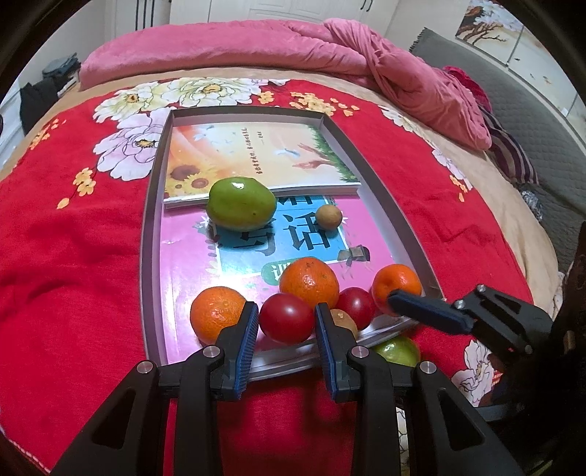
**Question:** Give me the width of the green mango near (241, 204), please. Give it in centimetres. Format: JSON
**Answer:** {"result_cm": 5.1}

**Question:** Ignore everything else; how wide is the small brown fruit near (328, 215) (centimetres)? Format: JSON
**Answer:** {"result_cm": 2.4}

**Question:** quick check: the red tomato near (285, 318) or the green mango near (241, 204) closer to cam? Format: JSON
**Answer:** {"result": "red tomato"}

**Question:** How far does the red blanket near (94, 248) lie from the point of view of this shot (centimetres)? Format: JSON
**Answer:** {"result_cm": 14.2}

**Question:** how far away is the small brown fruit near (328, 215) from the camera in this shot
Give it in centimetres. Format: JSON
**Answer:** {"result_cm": 19.3}

